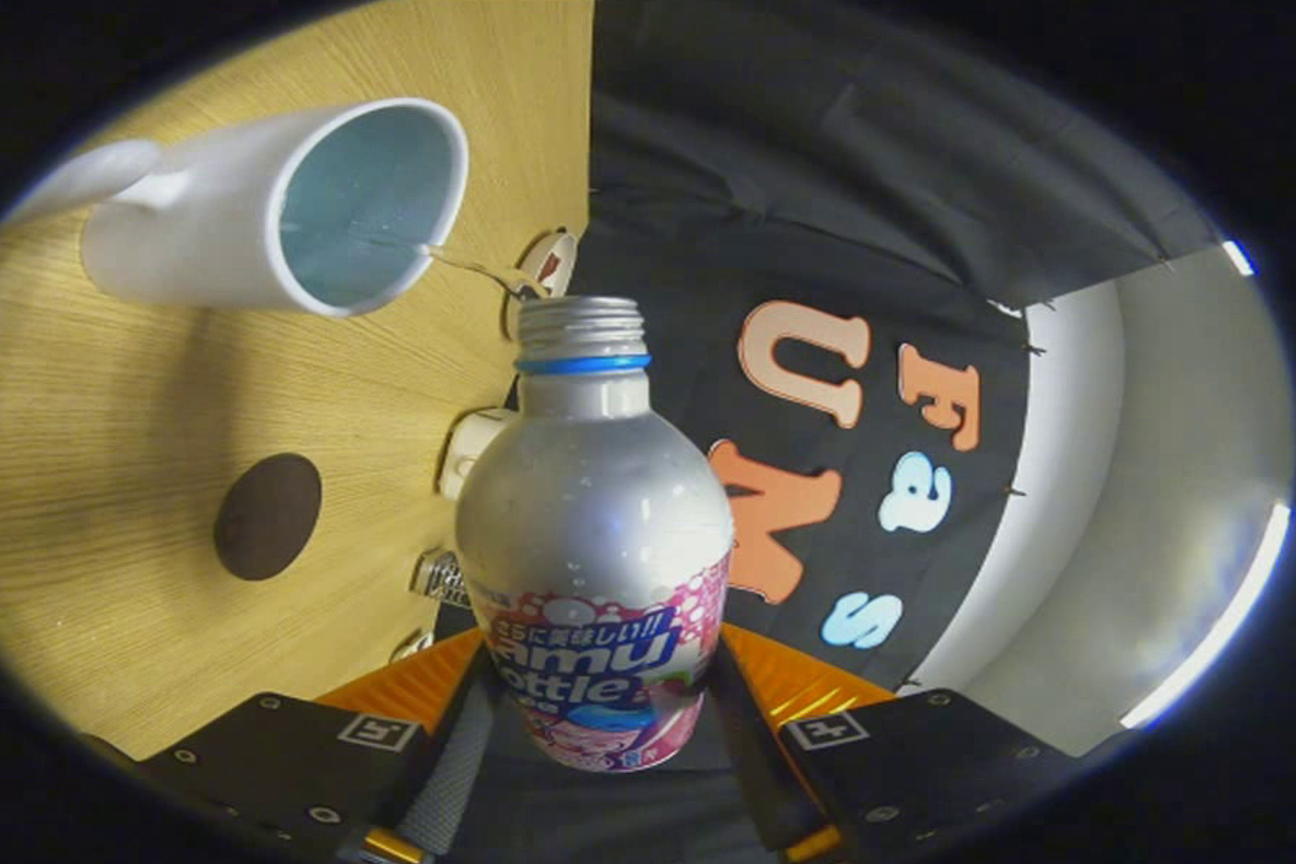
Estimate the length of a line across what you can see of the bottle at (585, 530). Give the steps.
Actual size ≈ 5.8 cm
Edge pixels: (456, 512), (729, 551)
Apparent size = √((729 − 456)² + (551 − 512)²) = 276 px
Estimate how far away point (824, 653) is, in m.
0.857
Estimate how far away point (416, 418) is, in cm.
45.9
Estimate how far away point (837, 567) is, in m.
0.839
